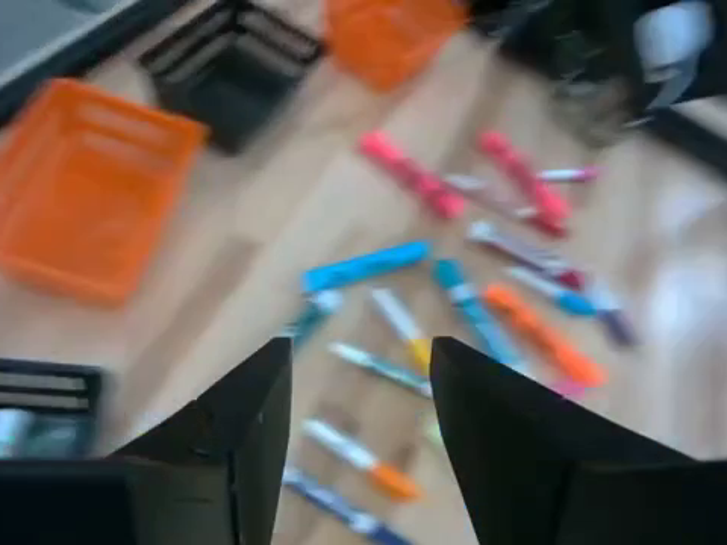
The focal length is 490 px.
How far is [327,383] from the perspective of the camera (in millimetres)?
357

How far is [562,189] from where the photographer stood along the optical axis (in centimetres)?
56.6

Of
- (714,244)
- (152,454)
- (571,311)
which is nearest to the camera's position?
(152,454)

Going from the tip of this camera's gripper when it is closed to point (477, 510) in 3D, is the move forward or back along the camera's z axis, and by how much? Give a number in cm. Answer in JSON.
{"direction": "back", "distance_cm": 2.4}

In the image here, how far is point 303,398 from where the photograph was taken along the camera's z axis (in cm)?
34.5

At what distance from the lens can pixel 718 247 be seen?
2.018 feet

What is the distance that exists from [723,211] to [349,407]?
1.911 ft

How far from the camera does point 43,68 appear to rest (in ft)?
1.264

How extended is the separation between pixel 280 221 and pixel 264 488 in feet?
1.154

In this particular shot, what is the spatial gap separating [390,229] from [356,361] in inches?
5.39

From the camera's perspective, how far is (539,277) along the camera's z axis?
48.1 centimetres

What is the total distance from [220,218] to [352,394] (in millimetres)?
176

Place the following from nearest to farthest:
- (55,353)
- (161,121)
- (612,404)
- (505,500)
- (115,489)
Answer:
(115,489) < (505,500) < (55,353) < (161,121) < (612,404)

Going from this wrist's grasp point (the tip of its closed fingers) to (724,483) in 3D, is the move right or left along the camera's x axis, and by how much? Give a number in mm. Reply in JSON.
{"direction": "right", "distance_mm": 29}

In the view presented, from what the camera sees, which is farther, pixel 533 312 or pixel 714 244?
pixel 714 244

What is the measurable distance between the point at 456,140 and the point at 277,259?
0.267m

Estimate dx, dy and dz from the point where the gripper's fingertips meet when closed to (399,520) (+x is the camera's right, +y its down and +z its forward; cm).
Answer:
(2.3, 14.5, 21.7)

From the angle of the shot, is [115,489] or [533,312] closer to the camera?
[115,489]

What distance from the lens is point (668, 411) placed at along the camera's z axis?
1.506 feet

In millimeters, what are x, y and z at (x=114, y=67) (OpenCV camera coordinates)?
(-230, -190, 434)

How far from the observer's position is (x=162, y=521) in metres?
0.038

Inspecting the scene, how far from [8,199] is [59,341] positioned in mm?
102

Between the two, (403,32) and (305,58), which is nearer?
(305,58)

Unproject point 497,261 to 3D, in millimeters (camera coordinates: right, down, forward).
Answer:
(126, -11, 479)

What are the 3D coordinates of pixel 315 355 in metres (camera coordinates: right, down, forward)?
(-0.036, 0.062, 0.365)

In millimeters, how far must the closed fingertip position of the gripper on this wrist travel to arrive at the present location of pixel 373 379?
269

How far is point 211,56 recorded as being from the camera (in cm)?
47.2
